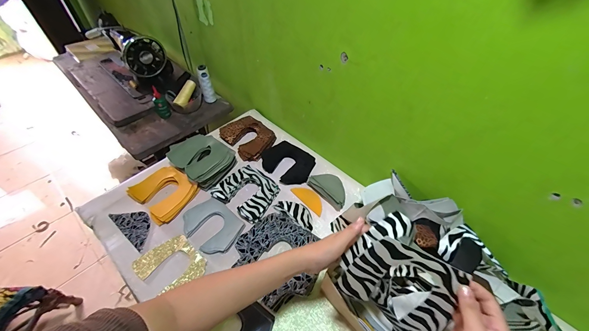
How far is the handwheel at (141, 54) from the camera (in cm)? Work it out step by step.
Edges: (121, 56), (167, 56)
True size ~ 15.9 cm
Apparent size = 167 - 121 = 46 px
Focal length ~ 260 px
Depth = focal length * true size / apparent size = 260 * 15.9 / 46 = 89.9 cm
